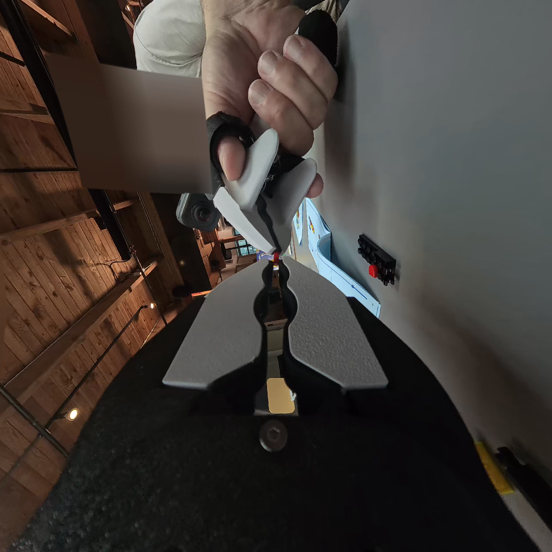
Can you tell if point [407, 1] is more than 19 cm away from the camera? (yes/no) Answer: No.
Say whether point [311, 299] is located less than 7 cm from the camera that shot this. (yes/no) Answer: No.
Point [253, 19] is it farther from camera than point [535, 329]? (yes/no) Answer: Yes.
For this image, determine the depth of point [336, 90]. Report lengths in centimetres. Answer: 18.5 cm.
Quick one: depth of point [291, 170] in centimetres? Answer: 17.9 cm.
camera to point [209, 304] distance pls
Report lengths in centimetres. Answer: 9.0 cm.
